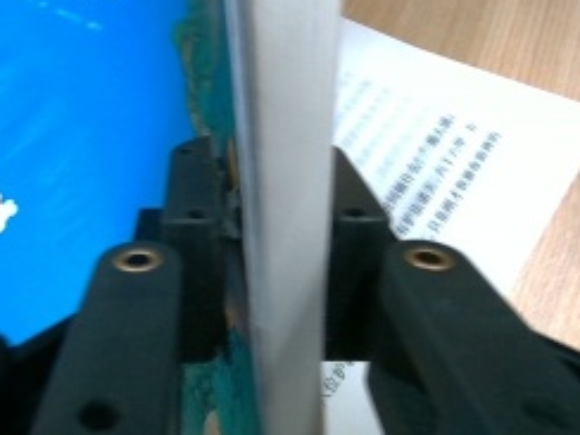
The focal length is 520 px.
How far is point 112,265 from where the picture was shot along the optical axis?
0.232 feet

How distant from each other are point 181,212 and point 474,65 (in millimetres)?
146

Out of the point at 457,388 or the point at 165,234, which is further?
the point at 165,234

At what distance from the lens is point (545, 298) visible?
151 mm

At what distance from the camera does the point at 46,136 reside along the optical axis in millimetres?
151

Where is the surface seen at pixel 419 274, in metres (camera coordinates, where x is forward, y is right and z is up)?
(0.075, 0.017, -0.008)

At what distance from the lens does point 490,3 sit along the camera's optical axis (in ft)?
0.668

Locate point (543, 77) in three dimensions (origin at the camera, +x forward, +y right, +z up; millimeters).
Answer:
(186, 85, 48)

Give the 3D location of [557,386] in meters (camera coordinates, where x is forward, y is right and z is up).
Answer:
(0.057, 0.027, -0.017)

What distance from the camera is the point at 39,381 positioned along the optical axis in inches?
2.48

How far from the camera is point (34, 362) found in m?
0.062

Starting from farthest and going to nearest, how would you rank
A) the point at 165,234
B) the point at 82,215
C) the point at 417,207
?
the point at 417,207, the point at 82,215, the point at 165,234

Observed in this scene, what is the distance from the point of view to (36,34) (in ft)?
0.557

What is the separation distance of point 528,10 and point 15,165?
18.9 centimetres

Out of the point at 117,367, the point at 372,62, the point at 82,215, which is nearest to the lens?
the point at 117,367

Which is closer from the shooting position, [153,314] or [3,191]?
[153,314]

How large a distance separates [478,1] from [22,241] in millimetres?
185

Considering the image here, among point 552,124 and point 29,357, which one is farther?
point 552,124

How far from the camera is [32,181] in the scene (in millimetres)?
144

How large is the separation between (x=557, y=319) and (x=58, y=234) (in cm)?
13.7

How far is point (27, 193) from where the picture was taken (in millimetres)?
142

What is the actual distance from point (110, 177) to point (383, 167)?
0.087 meters
